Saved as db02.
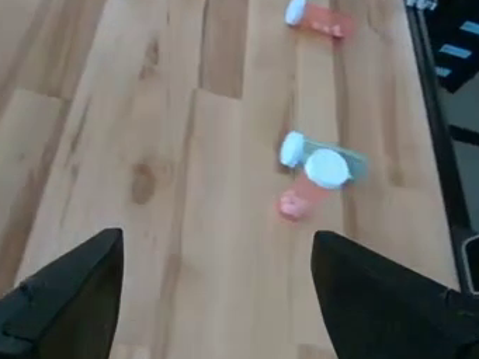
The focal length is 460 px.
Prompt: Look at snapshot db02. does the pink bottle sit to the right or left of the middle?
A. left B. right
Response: B.

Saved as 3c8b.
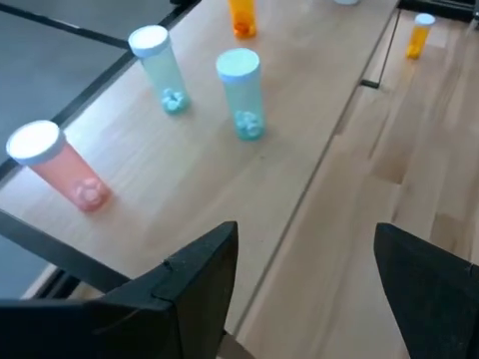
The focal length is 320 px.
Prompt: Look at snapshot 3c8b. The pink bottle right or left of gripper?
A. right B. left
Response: B.

